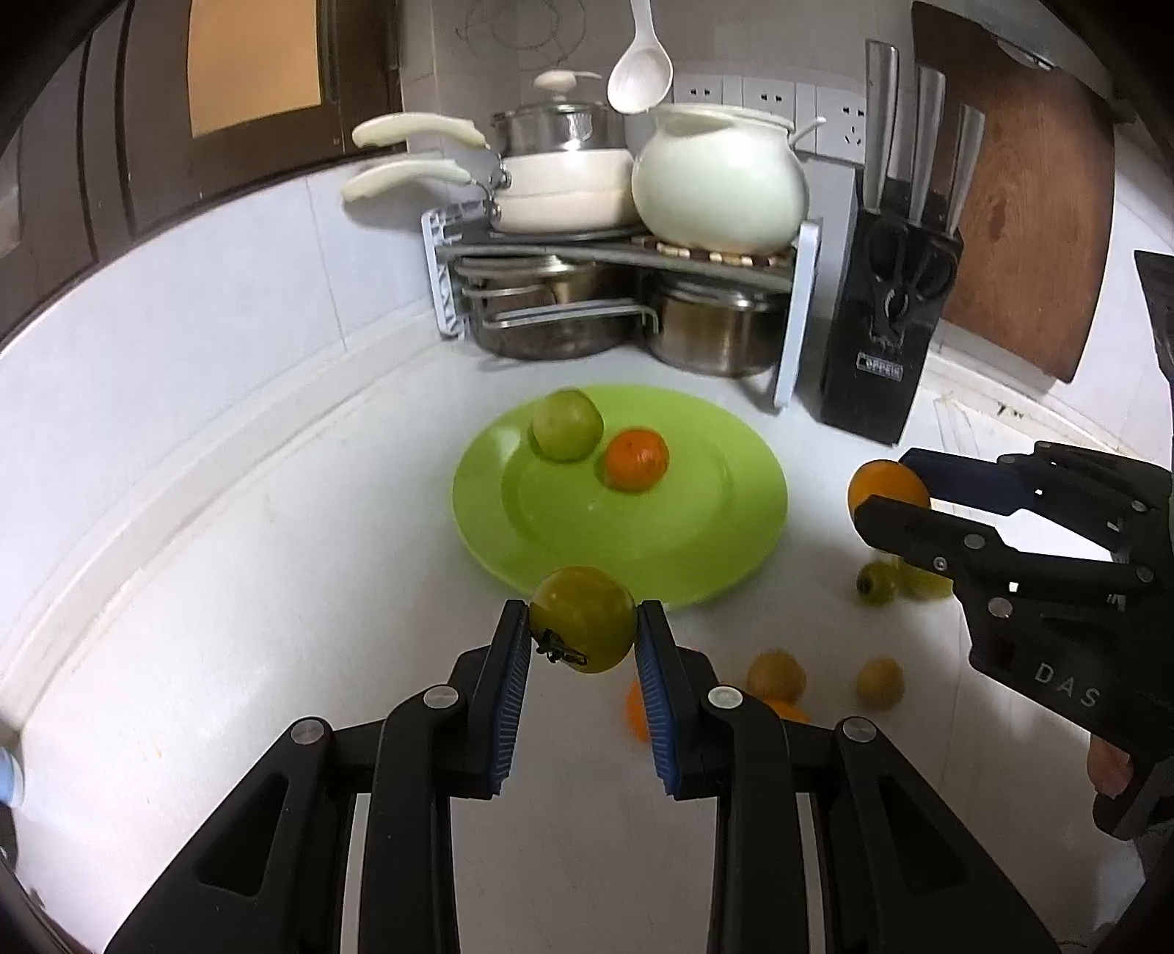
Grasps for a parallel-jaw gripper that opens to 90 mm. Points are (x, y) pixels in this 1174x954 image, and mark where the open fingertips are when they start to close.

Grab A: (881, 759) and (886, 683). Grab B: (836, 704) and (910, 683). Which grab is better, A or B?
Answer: B

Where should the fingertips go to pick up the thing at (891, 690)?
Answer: [[847, 657], [901, 724]]

